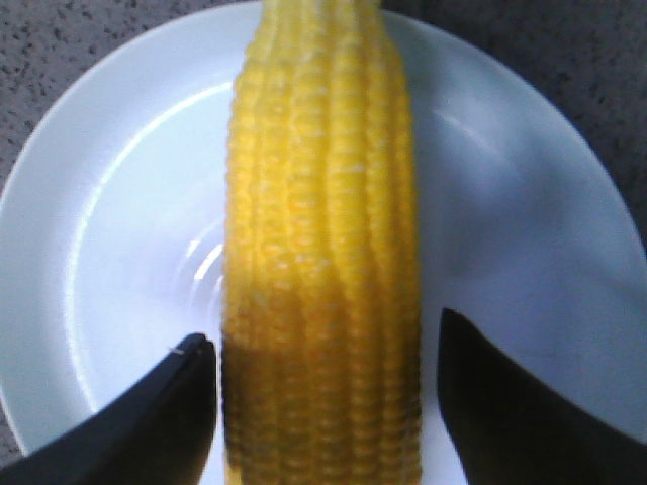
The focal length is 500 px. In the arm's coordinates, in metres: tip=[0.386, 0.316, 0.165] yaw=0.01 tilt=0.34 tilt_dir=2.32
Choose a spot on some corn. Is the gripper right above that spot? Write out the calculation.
Corn: at (321, 305)
Where the gripper would land: (332, 367)
Error right in the image: about 0.002 m
Error up in the image: about 0.019 m
Image right, in the arm's axes = (cos(yaw), sin(yaw)) = (cos(0.01), sin(0.01)) = (1.000, 0.010)
Image up, in the arm's axes = (-sin(yaw), cos(yaw)) = (-0.010, 1.000)
Move = error right * image right + error up * image up = 0.002 * (1.000, 0.010) + 0.019 * (-0.010, 1.000) = (0.002, 0.019) m
New position = tip + move = (0.386, 0.316) + (0.002, 0.019) = (0.388, 0.335) m
Distance to move = sqrt(0.002^2 + 0.019^2) = 0.019 m
Lined up (within 0.02 m)? 0.019 < 0.02, so yes
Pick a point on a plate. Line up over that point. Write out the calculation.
Plate: at (113, 202)
Where the gripper would land: (332, 367)
Error right in the image: about -0.075 m
Error up in the image: about 0.039 m
Image right, in the arm's axes = (cos(yaw), sin(yaw)) = (cos(0.01), sin(0.01)) = (1.000, 0.010)
Image up, in the arm's axes = (-sin(yaw), cos(yaw)) = (-0.010, 1.000)
Move = error right * image right + error up * image up = -0.075 * (1.000, 0.010) + 0.039 * (-0.010, 1.000) = (-0.075, 0.038) m
New position = tip + move = (0.386, 0.316) + (-0.075, 0.038) = (0.311, 0.354) m
Distance to move = sqrt((-0.075)^2 + 0.038^2) = 0.084 m
Lined up before moving (within 0.02 m)? 0.084 >= 0.02, so no
